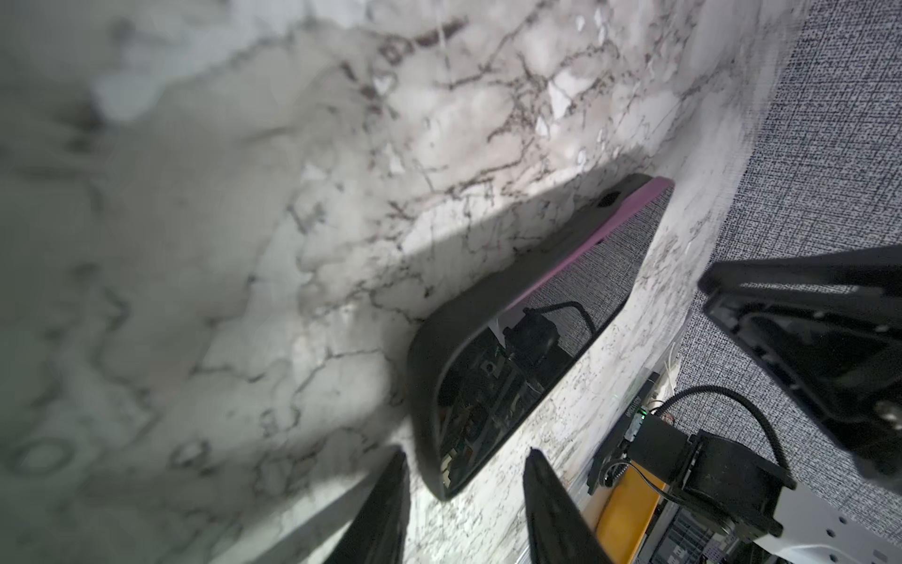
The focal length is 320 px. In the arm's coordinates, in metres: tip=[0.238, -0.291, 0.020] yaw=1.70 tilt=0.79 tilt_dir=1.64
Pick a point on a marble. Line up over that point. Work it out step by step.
Marble: pixel (330, 157)
Where the gripper would land: (455, 466)
Offset right in the picture ≈ -0.016 m
Offset up in the picture ≈ 0.082 m
Picture right, in the arm's axes = (cos(yaw), sin(yaw)) = (cos(1.70), sin(1.70)) = (-0.129, 0.992)
Picture up, in the arm's axes = (-sin(yaw), cos(yaw)) = (-0.992, -0.129)
Move = offset right × picture right + offset up × picture up = -0.016 × (-0.129, 0.992) + 0.082 × (-0.992, -0.129) = (-0.079, -0.026) m
New position = tip + move = (0.238, -0.291) + (-0.079, -0.026) = (0.159, -0.317) m
Distance to move = √((-0.079)² + (-0.026)²) = 0.083 m
Lined up before the move (within 0.02 m)? 0.083 ≥ 0.02, so no
